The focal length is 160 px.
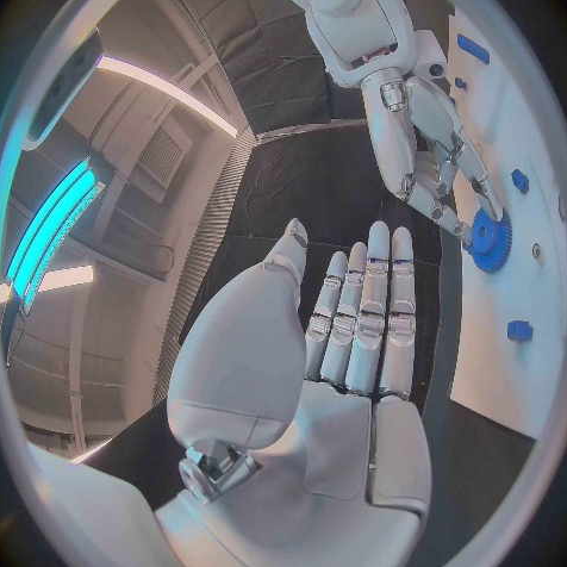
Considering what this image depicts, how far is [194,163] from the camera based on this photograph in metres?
1.607

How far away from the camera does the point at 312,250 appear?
785 millimetres

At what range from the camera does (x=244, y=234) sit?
3.354 feet

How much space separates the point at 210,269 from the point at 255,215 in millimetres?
447

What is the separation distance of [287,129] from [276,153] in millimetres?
242

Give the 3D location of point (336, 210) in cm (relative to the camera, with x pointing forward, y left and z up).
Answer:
(78.4, -27.6, 30.8)

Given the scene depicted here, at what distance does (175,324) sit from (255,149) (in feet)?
4.558

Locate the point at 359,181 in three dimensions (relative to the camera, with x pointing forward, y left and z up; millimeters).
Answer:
(767, -415, 453)

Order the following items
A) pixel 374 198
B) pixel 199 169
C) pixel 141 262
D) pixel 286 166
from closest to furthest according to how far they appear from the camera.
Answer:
pixel 374 198 → pixel 286 166 → pixel 141 262 → pixel 199 169

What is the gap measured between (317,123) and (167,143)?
5.292ft

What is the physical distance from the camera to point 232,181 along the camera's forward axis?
127.8cm

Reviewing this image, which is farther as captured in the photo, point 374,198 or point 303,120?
point 303,120

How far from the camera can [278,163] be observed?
1.068 m

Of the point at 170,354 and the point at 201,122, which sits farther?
the point at 201,122

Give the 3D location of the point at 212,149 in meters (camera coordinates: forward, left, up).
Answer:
(1.647, 0.886, 1.344)

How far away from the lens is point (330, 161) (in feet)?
2.899

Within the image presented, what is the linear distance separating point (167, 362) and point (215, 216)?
3.497 feet

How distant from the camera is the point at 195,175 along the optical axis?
1566 mm

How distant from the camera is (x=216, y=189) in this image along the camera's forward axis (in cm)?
137.6

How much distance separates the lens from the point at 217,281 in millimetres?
1022

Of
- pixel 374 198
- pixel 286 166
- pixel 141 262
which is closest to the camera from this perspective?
pixel 374 198

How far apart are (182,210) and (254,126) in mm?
1016
